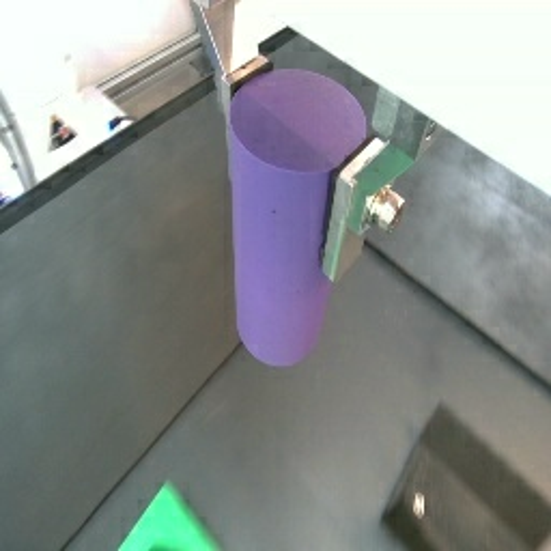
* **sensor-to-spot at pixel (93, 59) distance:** 76.8 cm
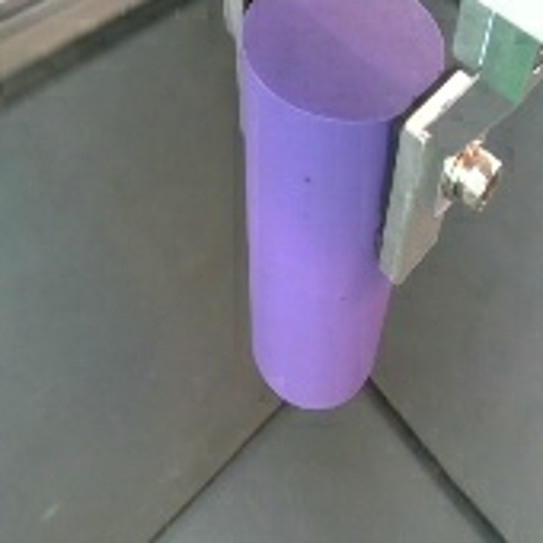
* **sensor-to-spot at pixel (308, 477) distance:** 34.3 cm
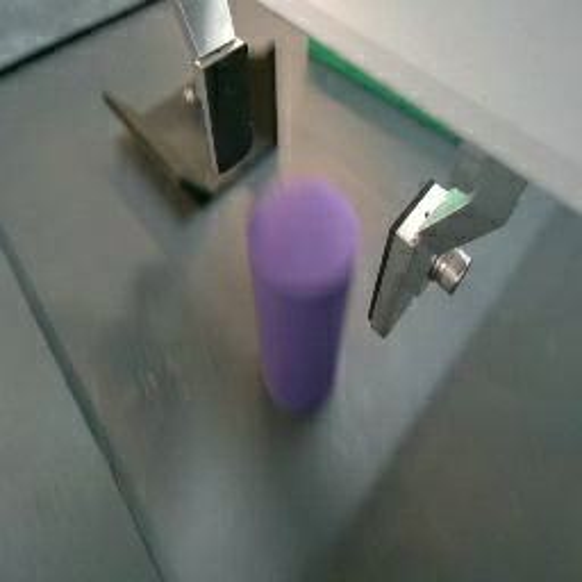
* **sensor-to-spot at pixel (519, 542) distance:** 13.1 cm
